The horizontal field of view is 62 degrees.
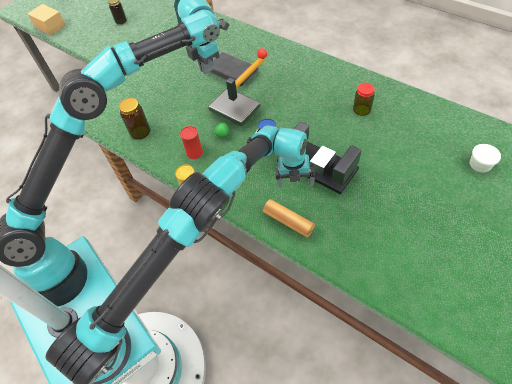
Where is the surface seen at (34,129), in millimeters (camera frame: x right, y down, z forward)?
(-1517, -428, 2897)

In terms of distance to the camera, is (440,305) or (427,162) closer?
(440,305)

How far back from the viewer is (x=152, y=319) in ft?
6.734

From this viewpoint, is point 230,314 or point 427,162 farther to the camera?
point 230,314

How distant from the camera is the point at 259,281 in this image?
2173 mm

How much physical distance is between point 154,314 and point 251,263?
54.7 centimetres

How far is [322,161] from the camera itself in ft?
5.025

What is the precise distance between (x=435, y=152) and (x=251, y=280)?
1.088 metres

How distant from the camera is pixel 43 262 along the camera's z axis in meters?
1.231

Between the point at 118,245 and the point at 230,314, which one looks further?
the point at 118,245

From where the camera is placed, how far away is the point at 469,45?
3.075 m

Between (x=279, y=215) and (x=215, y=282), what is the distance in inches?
34.35

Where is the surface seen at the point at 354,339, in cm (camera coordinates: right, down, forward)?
(46.1, 69.0, 198.1)

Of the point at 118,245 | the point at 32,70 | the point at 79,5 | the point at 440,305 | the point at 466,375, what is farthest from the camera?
the point at 32,70

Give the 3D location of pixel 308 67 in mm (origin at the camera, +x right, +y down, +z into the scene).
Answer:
(241, -572, 1943)

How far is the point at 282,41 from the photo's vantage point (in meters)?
2.061

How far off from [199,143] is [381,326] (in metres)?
1.215

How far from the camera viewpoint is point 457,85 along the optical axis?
9.375 feet

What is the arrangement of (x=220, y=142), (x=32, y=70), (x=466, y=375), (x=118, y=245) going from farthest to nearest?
1. (x=32, y=70)
2. (x=118, y=245)
3. (x=466, y=375)
4. (x=220, y=142)

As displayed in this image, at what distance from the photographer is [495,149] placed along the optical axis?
1.536 m

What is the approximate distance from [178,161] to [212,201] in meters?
0.782

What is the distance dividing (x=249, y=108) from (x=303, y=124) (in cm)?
29.5

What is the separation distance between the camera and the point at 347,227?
4.817 feet
